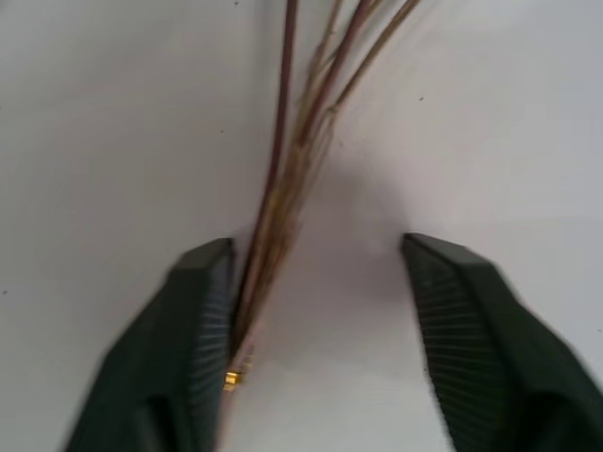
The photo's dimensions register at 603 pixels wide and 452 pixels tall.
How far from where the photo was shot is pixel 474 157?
0.359 ft

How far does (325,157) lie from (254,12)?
0.130 ft

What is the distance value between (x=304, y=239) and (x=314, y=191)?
0.038 feet

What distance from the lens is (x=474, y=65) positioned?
0.357 ft

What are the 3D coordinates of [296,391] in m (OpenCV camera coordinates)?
(-0.001, 0.036, 0.101)

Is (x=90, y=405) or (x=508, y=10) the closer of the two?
(x=90, y=405)

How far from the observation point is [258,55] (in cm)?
10.6

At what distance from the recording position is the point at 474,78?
0.109 m

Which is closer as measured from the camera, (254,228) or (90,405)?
(90,405)

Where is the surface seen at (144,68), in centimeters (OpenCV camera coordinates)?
(-3.8, -3.8, 10.7)

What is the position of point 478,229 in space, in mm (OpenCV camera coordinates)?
(42, 1, 109)

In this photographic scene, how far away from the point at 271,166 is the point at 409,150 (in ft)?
0.108

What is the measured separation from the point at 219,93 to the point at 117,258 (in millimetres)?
45

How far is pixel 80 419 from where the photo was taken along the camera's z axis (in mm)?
62

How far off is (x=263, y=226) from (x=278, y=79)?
1.38 inches

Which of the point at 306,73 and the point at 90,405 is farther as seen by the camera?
the point at 306,73

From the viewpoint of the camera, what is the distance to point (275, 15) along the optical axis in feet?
0.350

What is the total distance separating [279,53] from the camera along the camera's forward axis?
0.106 meters

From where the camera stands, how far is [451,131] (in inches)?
4.29

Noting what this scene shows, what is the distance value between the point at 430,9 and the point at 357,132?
35mm

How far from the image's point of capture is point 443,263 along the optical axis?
0.084 metres
